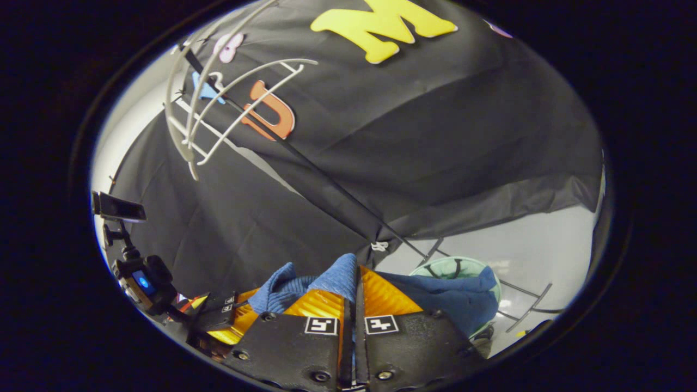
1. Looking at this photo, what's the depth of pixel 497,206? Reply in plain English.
Pixel 497,206 appears at a camera distance of 67.6 cm.
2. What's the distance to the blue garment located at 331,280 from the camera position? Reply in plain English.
The blue garment located at 331,280 sits 11.5 cm from the camera.
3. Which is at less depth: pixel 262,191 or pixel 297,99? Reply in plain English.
When pixel 262,191 and pixel 297,99 are compared by distance to the camera, the closer is pixel 297,99.
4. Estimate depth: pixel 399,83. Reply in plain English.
The distance from the camera to pixel 399,83 is 38.4 cm.
